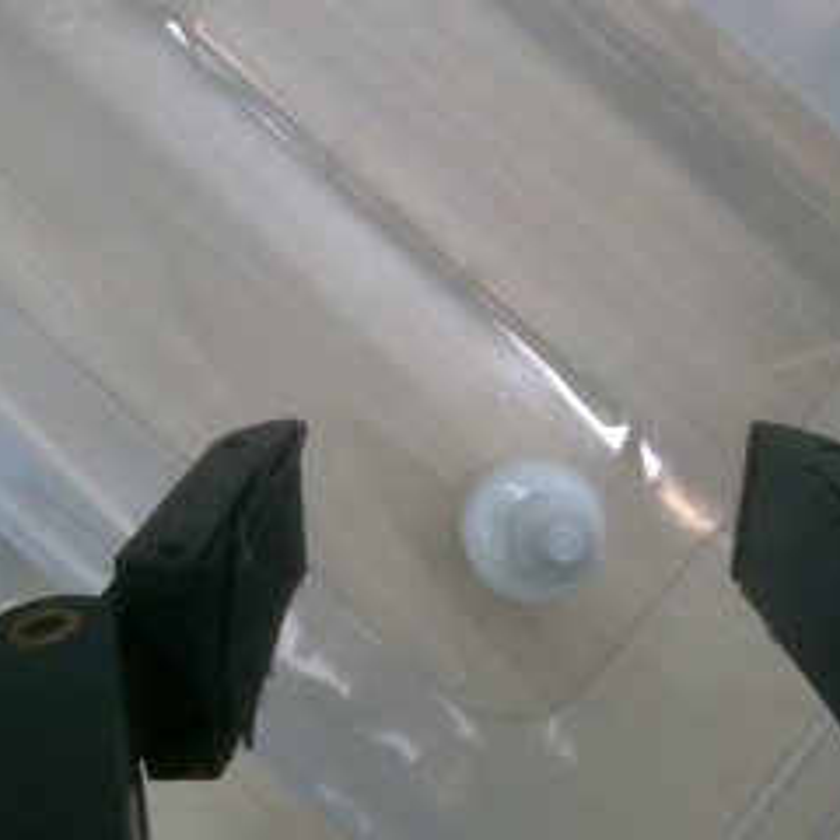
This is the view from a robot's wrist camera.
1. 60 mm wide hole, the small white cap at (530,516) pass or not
Yes
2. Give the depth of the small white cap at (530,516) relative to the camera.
Maybe 216 mm.
